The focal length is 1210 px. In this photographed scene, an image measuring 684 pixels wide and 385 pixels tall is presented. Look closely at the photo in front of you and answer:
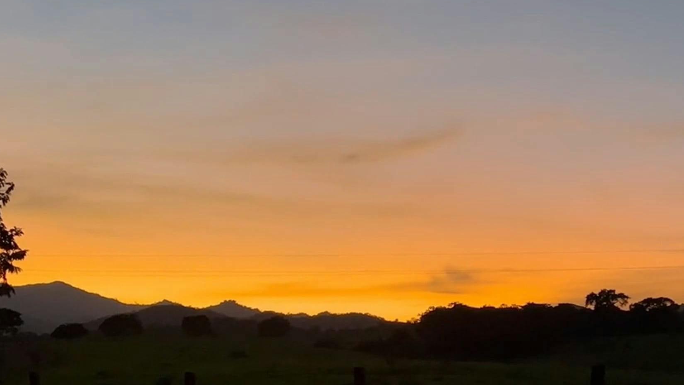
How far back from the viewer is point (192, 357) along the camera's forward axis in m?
65.3

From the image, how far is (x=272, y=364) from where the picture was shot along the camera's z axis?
188ft

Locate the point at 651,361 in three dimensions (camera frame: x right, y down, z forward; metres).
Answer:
(17.82, 9.71, 68.86)

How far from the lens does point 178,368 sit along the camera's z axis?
5700 centimetres

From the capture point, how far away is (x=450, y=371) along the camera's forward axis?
55.0 m

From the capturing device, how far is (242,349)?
72.6 m

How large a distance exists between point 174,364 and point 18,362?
37.4 ft

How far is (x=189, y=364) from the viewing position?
194ft

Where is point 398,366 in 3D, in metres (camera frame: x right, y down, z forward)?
(2.83, 8.72, 60.51)

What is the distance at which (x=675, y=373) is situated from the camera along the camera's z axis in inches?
2200

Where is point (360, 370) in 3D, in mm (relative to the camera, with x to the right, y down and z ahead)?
(169, 1629, 11084)

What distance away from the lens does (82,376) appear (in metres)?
52.0

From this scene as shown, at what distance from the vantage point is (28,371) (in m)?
58.0
